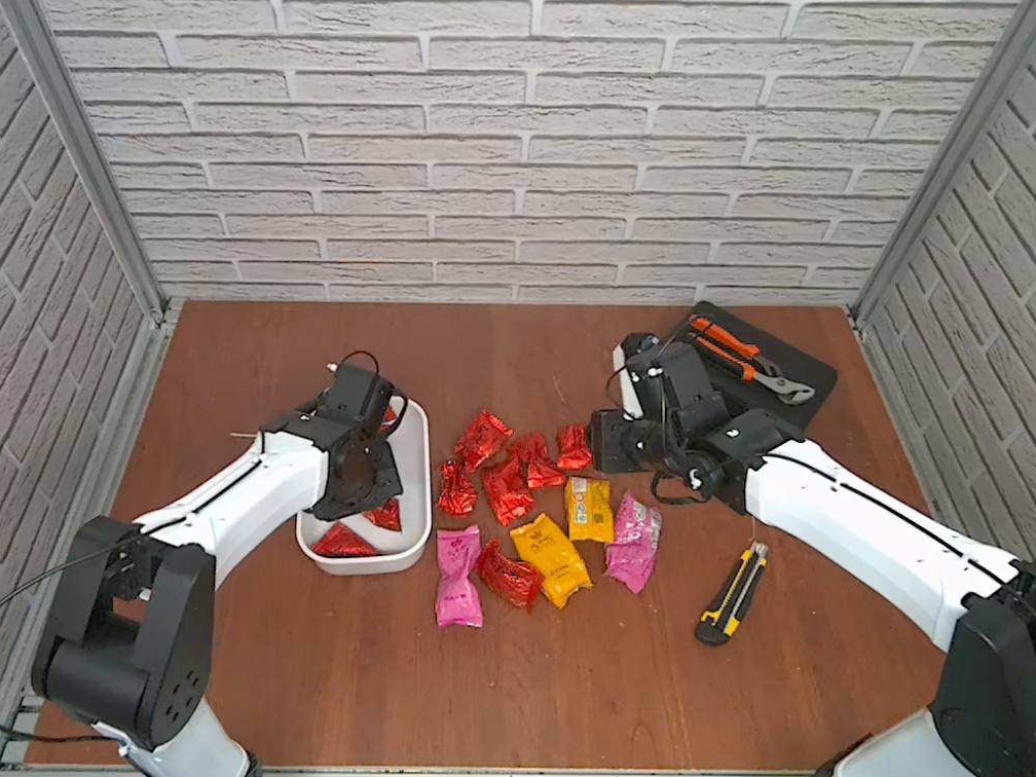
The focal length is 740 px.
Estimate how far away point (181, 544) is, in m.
0.483
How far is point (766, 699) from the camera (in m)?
0.848
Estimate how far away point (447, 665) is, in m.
0.869
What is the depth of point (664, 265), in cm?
121.4
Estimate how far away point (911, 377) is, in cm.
115.1
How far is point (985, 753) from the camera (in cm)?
46.4
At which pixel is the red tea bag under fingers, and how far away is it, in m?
(531, 451), 1.021 m
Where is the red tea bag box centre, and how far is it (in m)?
(506, 484), 0.987 m
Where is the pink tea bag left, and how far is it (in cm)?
(458, 592), 87.4 cm
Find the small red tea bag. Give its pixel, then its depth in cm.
(520, 585), 89.2 cm
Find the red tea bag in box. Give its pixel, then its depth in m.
(483, 437), 1.036 m
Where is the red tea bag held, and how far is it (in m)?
(455, 496), 0.979 m
